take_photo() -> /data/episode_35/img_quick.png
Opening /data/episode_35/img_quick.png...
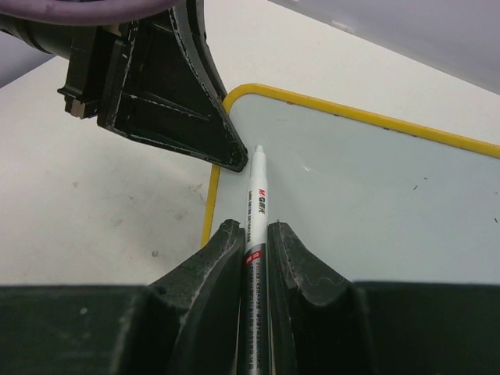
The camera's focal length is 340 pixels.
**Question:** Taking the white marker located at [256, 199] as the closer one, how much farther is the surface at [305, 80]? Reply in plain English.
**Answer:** Along the optical axis, the surface at [305, 80] is offset behind the white marker located at [256, 199] by 13.4 inches.

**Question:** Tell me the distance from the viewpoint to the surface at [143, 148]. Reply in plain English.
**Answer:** From the viewpoint of this photo, the surface at [143, 148] is 16.7 inches away.

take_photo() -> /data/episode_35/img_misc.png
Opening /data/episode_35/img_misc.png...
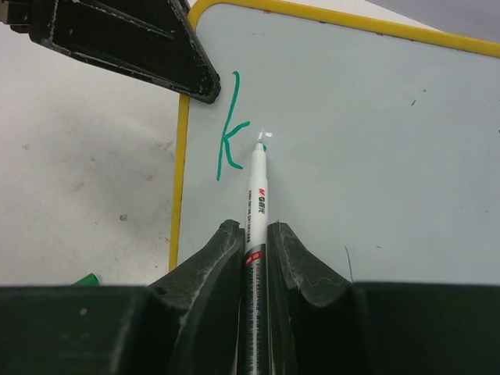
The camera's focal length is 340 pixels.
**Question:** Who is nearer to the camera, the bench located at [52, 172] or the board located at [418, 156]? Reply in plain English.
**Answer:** Of the bench located at [52, 172] and the board located at [418, 156], the one in front from the camera's view is the board.

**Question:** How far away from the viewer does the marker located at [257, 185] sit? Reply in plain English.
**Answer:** The marker located at [257, 185] has a depth from the camera of 6.2 inches.

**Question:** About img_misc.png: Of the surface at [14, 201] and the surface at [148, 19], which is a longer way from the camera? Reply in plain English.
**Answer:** Seen from the camera, of the surface at [14, 201] and the surface at [148, 19] the further one is the surface at [14, 201].

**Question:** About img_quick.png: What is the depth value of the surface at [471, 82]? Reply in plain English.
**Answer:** The surface at [471, 82] lies at roughly 19.7 inches from the camera.

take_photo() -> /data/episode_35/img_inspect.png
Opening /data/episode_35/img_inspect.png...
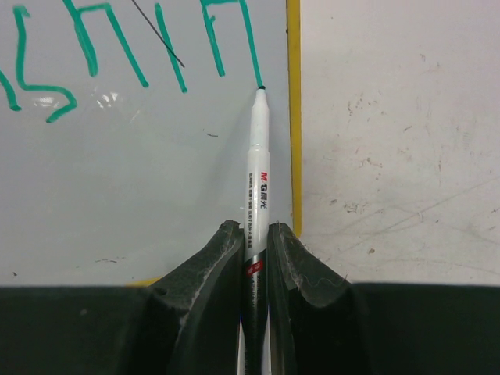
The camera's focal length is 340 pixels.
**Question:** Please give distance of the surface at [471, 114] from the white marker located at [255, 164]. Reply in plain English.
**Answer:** The surface at [471, 114] and the white marker located at [255, 164] sit about 9.9 inches from each other.

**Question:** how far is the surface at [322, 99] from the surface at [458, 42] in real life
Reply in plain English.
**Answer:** The estimated distance from the surface at [322, 99] to the surface at [458, 42] is 6.2 inches.

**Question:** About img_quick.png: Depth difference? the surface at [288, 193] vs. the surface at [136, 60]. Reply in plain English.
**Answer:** From the camera, the surface at [288, 193] is more distant than the surface at [136, 60] by 1.4 inches.

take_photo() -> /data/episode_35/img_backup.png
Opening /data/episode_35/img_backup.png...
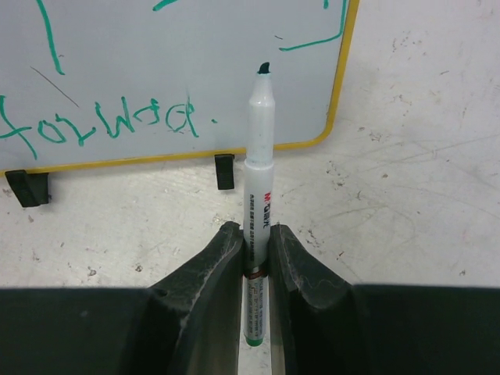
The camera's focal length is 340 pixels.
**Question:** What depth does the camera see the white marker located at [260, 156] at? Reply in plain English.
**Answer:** In camera coordinates, the white marker located at [260, 156] has a depth of 4.4 inches.

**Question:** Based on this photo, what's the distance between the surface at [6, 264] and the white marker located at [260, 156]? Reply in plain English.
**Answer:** In the real scene, the surface at [6, 264] and the white marker located at [260, 156] are separated by 10.4 inches, point to point.

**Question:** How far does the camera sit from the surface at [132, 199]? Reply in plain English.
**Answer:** The depth of the surface at [132, 199] is 11.1 inches.

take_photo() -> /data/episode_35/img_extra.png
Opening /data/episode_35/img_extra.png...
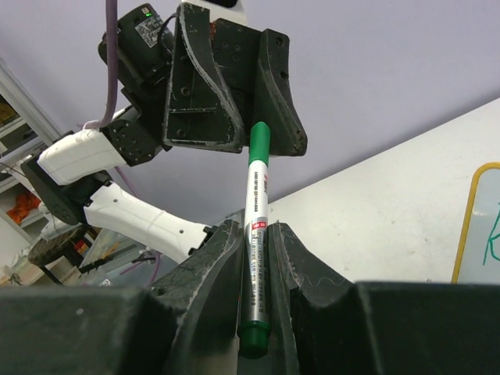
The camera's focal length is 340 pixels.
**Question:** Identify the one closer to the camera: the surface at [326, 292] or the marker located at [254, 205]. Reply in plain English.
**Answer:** Of the surface at [326, 292] and the marker located at [254, 205], nearest the camera position is the surface at [326, 292].

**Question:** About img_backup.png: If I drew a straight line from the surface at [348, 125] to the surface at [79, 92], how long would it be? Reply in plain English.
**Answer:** The distance from the surface at [348, 125] to the surface at [79, 92] is 8.2 inches.

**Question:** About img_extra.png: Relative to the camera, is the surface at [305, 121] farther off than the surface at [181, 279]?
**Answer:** yes

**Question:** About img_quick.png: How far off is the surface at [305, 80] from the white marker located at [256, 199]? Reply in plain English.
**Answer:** The real-world distance between the white marker located at [256, 199] and the surface at [305, 80] is approximately 15.1 inches.

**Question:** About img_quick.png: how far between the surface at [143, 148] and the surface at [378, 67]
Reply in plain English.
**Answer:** Straight-line distance, the surface at [143, 148] to the surface at [378, 67]: 14.2 inches.

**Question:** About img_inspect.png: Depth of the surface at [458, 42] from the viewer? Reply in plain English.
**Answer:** The photo places the surface at [458, 42] at a depth of 12.5 inches.

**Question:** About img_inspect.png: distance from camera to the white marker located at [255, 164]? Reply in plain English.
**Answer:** The estimated depth of the white marker located at [255, 164] from the camera is 5.4 inches.

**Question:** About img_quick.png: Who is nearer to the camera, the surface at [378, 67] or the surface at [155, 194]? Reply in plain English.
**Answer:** Of the surface at [378, 67] and the surface at [155, 194], the shallower in depth is the surface at [155, 194].

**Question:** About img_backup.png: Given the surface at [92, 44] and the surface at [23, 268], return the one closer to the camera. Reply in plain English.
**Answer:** For the surface at [92, 44] versus the surface at [23, 268], closer to the camera is the surface at [92, 44].

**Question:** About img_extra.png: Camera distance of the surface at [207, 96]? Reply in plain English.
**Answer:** The surface at [207, 96] sits 9.0 inches from the camera.

